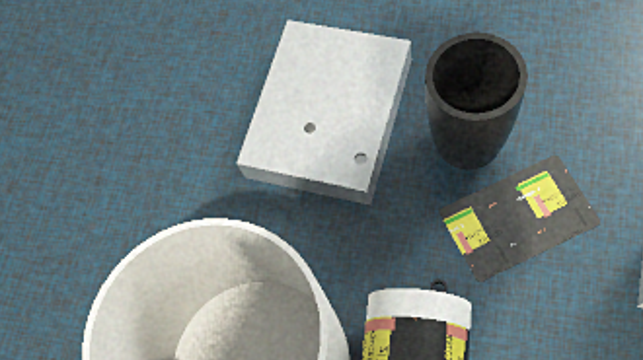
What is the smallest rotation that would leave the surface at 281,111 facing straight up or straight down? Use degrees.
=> 0°
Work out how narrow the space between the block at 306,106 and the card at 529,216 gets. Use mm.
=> 45 mm
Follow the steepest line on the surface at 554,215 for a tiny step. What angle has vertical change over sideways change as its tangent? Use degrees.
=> 0°
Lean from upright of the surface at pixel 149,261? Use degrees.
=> 1°
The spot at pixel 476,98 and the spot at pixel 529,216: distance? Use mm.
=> 84 mm
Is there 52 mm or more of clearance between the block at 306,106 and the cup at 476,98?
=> no
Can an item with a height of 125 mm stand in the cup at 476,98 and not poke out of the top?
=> no
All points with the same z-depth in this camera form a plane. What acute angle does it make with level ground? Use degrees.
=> 25°
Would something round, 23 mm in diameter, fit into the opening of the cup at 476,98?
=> yes
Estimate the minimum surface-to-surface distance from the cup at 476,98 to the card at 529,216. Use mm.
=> 13 mm
